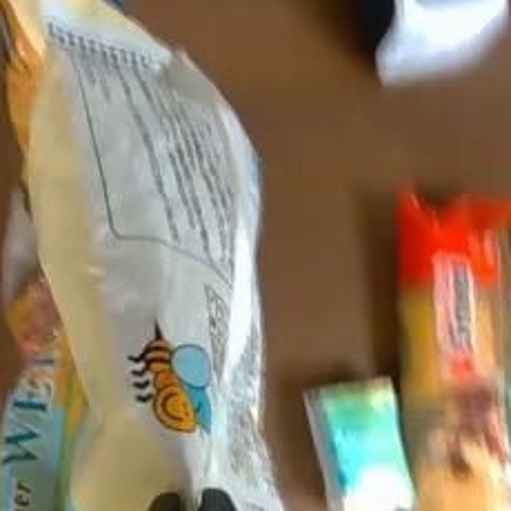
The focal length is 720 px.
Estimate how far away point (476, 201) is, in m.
0.526
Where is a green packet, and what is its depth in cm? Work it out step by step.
Pixel: (356, 432)
Edge pixels: (319, 459), (400, 443)
Size in the image = sqrt((400 - 319)**2 + (459 - 443)**2) = 83 px
Physical size ~ 5.0 cm
Depth = focal length * physical size / size in the image = 720 * 5.0 / 83 = 43.4 cm
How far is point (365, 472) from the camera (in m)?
0.433
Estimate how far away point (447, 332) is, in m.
0.457
